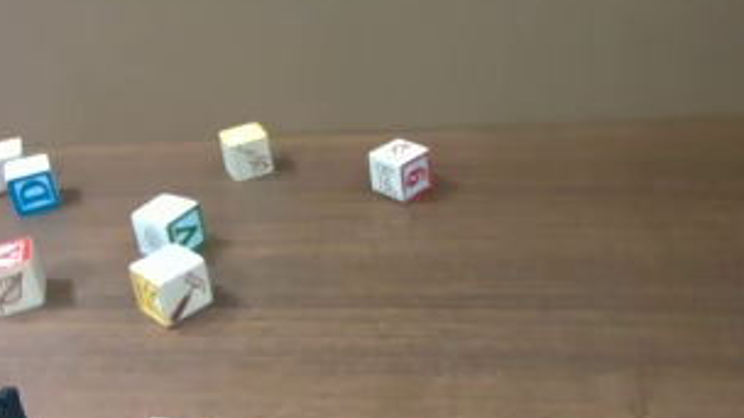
### Starting at the middle of the photo, does the path to the plain cube near (170, 282) head away from or towards the left border?
a: towards
b: away from
a

### Which side border of the image, left or right, has more space between it and the plain cube near (170, 282)?
a: right
b: left
a

